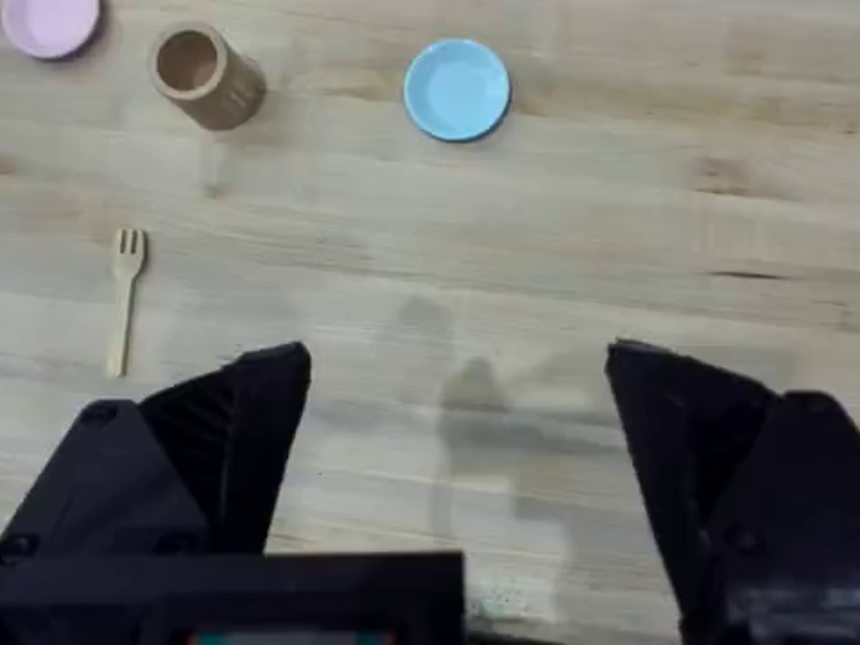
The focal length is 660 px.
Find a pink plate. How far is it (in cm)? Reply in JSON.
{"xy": [49, 25], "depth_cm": 52.2}
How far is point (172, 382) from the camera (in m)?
0.50
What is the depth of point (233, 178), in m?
0.51
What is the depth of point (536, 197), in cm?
49.1
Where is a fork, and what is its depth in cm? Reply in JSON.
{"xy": [129, 248], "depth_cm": 50.7}
